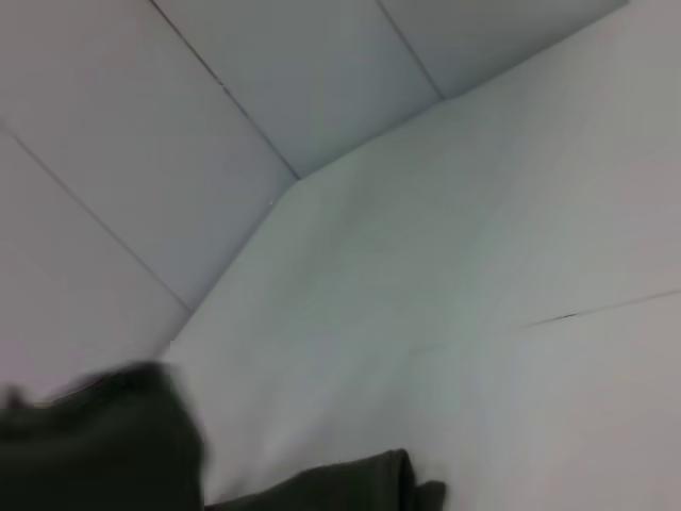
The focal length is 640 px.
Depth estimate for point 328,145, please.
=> 123.6 centimetres.
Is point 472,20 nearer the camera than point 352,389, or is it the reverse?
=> Point 352,389.
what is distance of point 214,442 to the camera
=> 66.7 centimetres.
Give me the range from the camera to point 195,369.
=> 87.0 centimetres.
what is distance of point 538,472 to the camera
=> 36.8 centimetres.
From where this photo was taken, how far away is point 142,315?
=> 103.5 centimetres.
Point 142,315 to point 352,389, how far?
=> 57.6 centimetres.
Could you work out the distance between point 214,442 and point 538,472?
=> 39.3 centimetres.
